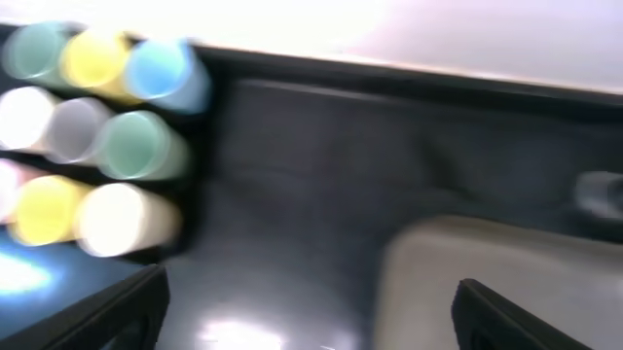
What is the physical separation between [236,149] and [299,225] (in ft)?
0.431

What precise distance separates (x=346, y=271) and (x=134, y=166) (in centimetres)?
27.1

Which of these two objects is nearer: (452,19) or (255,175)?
(452,19)

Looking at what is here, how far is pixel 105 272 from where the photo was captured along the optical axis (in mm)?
419

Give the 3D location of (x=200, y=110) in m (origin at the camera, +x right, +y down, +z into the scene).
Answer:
(-0.142, -0.088, 0.410)

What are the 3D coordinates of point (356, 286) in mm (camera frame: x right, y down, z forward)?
(55, 128, 377)

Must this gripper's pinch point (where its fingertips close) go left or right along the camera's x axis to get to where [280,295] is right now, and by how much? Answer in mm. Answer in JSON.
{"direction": "left", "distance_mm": 36}

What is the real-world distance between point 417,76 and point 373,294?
257 mm

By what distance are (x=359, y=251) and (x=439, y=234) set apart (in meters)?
0.096

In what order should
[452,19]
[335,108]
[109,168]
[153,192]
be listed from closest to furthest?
[452,19], [109,168], [153,192], [335,108]

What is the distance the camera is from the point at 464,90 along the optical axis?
0.360m

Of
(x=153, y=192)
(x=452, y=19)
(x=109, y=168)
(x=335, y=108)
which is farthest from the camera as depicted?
(x=335, y=108)

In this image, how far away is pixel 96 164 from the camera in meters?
0.354

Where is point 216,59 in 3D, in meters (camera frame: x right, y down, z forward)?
(-0.117, -0.149, 0.399)

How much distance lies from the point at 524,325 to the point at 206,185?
1.303ft

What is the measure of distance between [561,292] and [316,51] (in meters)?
0.385

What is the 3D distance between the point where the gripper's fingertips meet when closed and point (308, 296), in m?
0.304

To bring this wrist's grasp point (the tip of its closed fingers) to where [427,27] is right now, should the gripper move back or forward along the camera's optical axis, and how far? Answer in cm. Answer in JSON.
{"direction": "forward", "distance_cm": 20.0}

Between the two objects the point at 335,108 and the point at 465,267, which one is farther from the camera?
the point at 335,108

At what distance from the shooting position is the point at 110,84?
366 millimetres

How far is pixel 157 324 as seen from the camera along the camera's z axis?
0.301ft

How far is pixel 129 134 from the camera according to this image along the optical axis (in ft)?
1.175

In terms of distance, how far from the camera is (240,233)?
1.331 ft

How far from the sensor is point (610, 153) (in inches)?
14.33

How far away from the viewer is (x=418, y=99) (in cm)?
39.9

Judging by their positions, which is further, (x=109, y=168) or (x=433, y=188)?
(x=433, y=188)

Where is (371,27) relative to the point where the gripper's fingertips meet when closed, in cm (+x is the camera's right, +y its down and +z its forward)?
(6.0, -18.3, 21.5)
